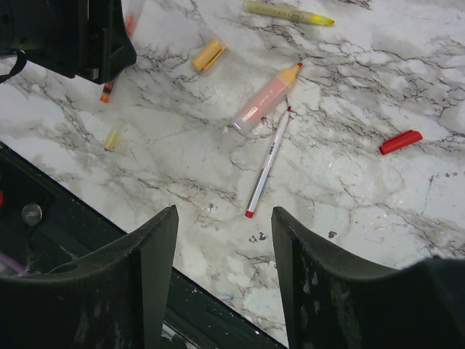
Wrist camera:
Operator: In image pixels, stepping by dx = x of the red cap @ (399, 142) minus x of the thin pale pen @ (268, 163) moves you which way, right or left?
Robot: right
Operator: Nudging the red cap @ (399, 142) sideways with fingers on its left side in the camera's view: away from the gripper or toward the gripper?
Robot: away from the gripper
